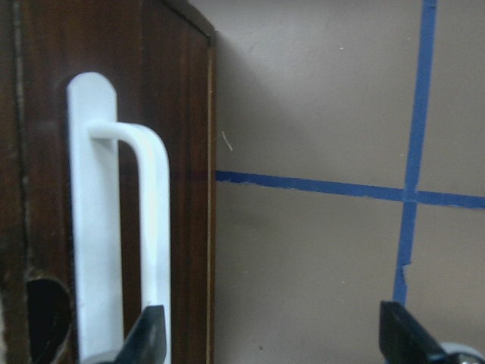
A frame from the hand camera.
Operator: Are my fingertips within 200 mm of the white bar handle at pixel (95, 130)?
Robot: yes
